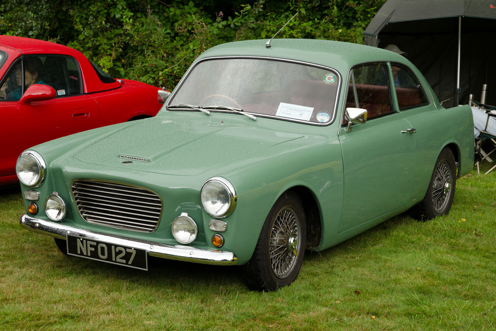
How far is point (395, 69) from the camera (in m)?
5.16
